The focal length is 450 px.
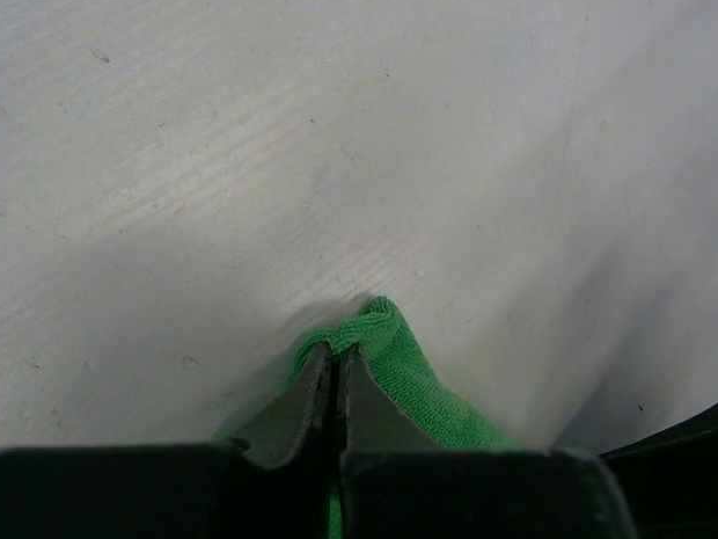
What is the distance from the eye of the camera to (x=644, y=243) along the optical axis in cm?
22.8

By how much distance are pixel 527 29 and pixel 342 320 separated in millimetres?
148

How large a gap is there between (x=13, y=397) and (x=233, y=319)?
0.06 metres

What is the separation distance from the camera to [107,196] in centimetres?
13.2

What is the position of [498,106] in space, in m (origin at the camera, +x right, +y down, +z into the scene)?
(0.058, -0.068, 0.188)

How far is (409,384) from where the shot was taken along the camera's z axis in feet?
0.54

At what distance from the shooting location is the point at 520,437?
198mm

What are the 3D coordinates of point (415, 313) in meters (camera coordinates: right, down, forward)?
(0.022, 0.017, 0.174)

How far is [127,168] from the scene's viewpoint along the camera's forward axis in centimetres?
13.3

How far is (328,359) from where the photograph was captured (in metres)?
0.13

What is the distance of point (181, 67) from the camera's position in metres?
0.14

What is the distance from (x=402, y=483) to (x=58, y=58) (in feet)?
0.48

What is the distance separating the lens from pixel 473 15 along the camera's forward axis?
0.595 ft

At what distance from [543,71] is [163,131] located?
0.16m

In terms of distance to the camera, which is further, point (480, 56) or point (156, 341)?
point (480, 56)

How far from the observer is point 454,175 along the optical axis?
180 millimetres

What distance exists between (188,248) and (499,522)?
0.13 meters

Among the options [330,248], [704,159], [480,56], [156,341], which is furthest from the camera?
[704,159]

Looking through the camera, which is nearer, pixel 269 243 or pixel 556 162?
pixel 269 243

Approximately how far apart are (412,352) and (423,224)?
0.162 ft

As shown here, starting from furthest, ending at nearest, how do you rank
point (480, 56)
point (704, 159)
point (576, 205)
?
point (704, 159) > point (576, 205) > point (480, 56)

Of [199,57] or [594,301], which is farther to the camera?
[594,301]

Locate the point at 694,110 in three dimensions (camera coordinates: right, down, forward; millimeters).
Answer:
(183, -87, 241)
